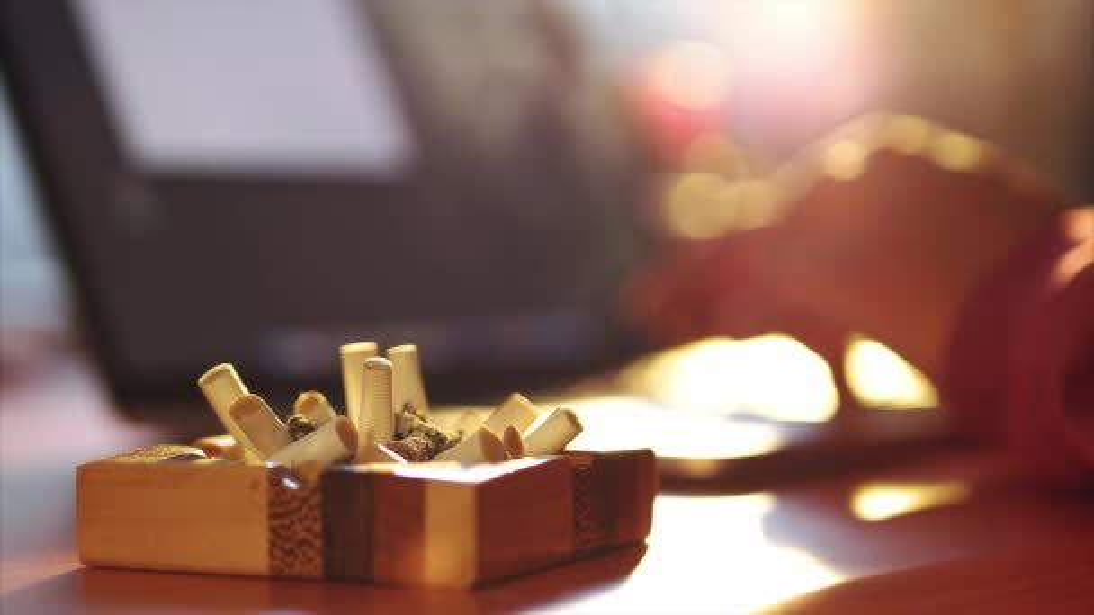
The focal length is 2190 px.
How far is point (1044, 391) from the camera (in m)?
0.588
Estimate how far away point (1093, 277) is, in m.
0.585
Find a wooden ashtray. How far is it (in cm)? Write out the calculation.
Pixel: (362, 516)
Edges: (81, 516), (648, 511)
Apparent size = sqrt((648 - 81)**2 + (516 - 511)**2) = 567 px
Actual size ~ 12.1 cm
Distance from the camera = focal length * actual size / apparent size = 2190 * 12.1 / 567 = 46.7 cm
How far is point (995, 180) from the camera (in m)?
0.741
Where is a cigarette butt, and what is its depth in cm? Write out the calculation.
Pixel: (224, 400)
Edges: (213, 365), (245, 455)
Apparent size = sqrt((245 - 213)**2 + (455 - 365)**2) = 96 px
Actual size ~ 2.2 cm
Distance from the camera = focal length * actual size / apparent size = 2190 * 2.2 / 96 = 50.2 cm
